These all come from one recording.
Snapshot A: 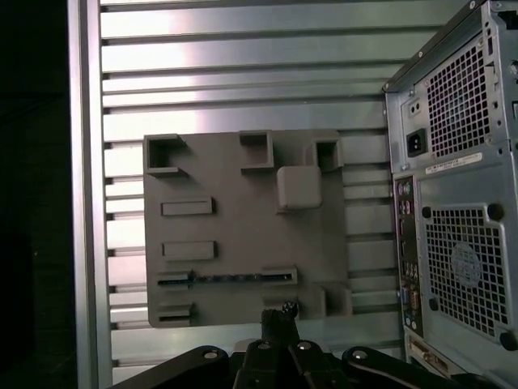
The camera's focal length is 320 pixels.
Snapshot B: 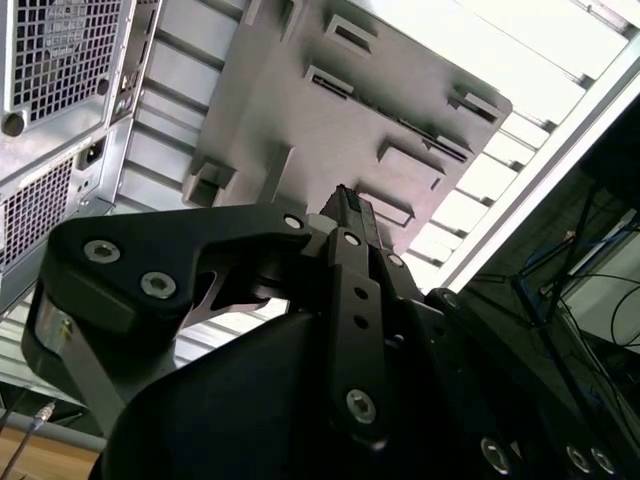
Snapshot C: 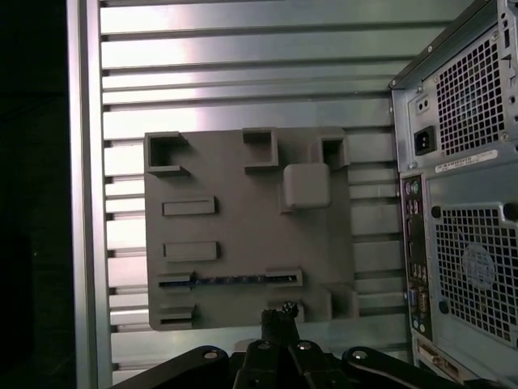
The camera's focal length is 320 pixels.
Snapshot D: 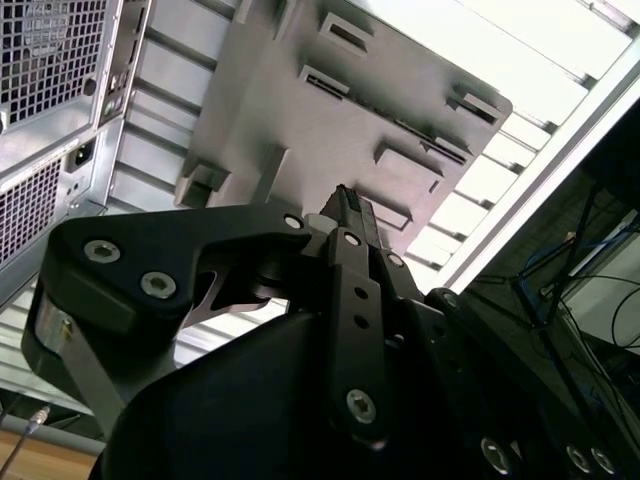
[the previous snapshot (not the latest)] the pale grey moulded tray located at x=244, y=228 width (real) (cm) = 22
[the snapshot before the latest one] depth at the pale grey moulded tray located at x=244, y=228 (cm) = 34
